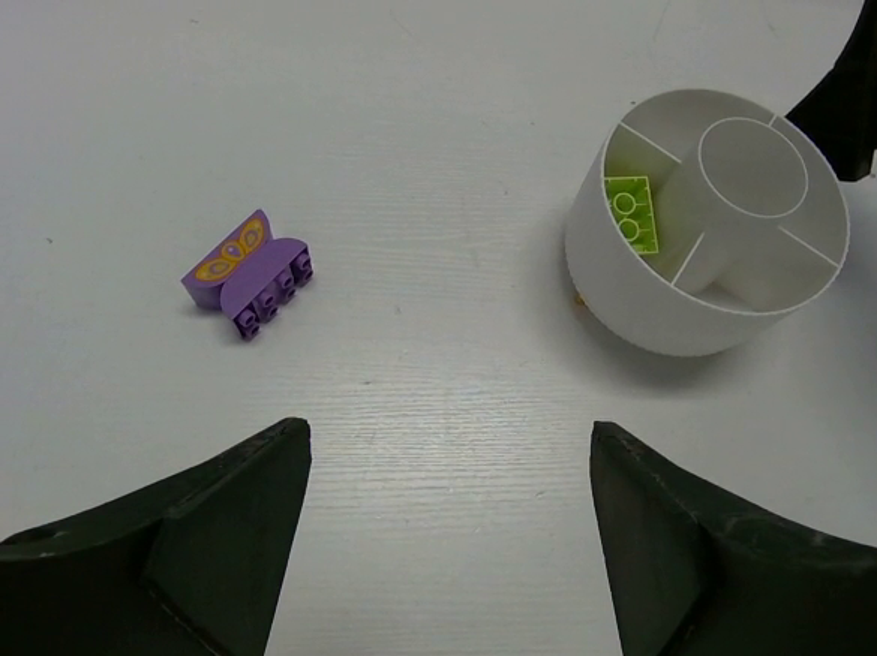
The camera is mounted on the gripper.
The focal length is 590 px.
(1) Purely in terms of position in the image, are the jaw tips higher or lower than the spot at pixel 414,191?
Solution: Lower.
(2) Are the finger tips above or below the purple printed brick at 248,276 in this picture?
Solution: Below.
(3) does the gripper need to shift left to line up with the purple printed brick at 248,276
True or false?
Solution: true
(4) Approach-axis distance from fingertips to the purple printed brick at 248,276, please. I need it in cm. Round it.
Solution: 17 centimetres forward.
